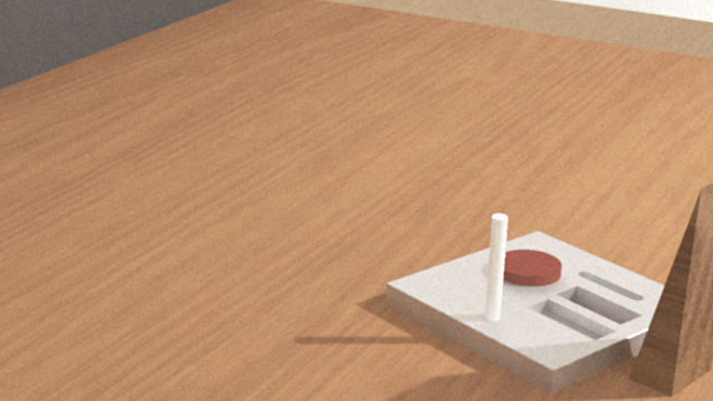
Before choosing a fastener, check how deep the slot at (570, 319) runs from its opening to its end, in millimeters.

7 mm.

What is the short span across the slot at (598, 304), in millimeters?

21 mm.

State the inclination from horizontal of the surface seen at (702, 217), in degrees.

89 degrees.

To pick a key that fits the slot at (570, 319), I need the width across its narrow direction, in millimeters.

20 mm.

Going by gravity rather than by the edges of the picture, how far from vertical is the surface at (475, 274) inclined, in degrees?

90 degrees.

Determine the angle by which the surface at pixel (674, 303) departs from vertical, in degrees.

0 degrees.

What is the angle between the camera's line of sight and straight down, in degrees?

68 degrees.

